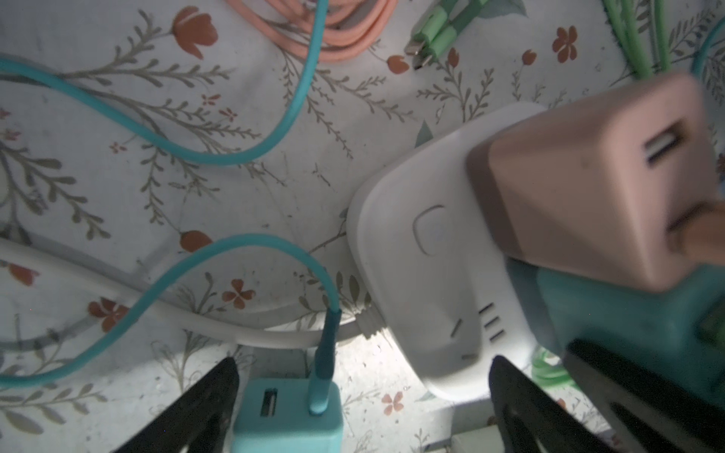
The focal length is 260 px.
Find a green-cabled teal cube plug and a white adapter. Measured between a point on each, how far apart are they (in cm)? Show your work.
Green-cabled teal cube plug: pixel (275, 425), depth ~ 9.1 cm
White adapter: pixel (429, 257), depth ~ 9.3 cm
Difference across the image ~ 7.9 cm
Depth difference = 9.3 - 9.1 = 0.2 cm
Distance = sqrt(difference across the image**2 + depth difference**2) = sqrt(7.9**2 + 0.2**2) = 7.9 cm
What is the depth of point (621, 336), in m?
0.068
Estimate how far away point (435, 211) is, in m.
0.091
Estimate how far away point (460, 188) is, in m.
0.093
